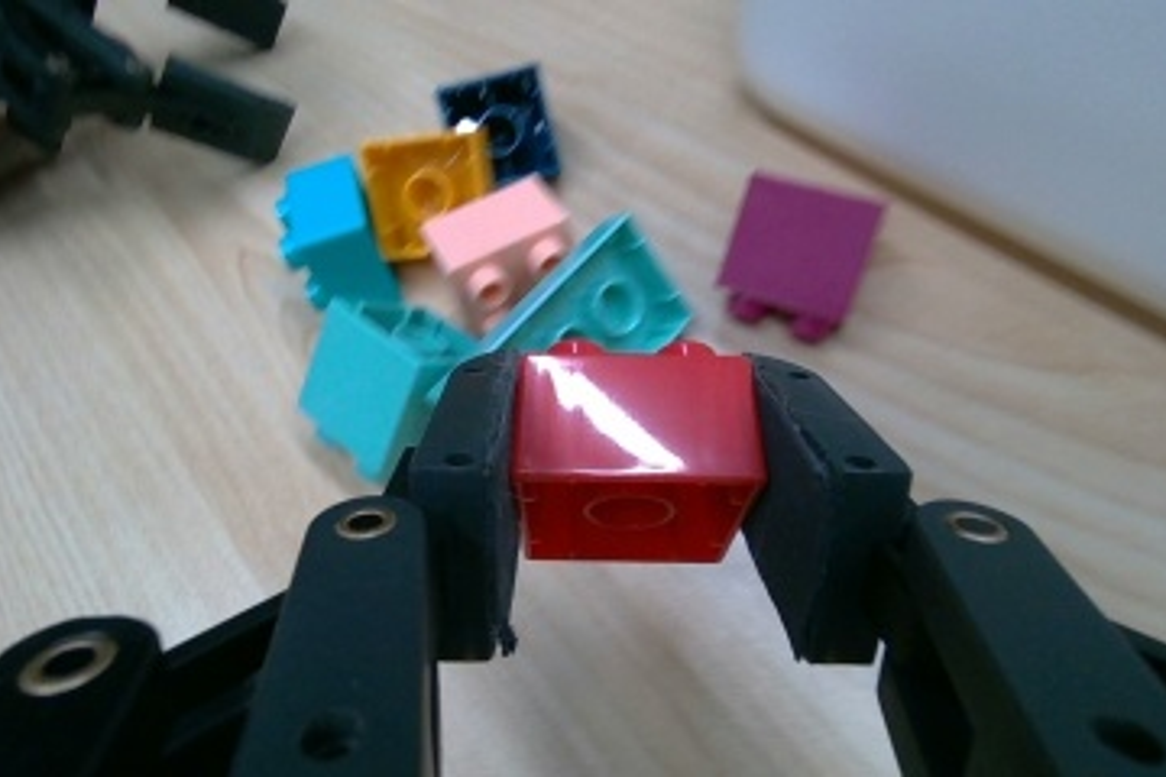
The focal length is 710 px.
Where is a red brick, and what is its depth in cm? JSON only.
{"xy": [639, 454], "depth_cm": 9.4}
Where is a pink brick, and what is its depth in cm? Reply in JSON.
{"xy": [497, 237], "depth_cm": 16.5}
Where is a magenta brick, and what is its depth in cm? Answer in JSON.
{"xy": [795, 247], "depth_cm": 16.3}
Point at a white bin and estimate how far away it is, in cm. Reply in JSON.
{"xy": [1025, 147], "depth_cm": 15.6}
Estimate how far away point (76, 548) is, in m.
0.168
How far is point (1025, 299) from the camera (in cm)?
17.4
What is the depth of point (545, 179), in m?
0.214
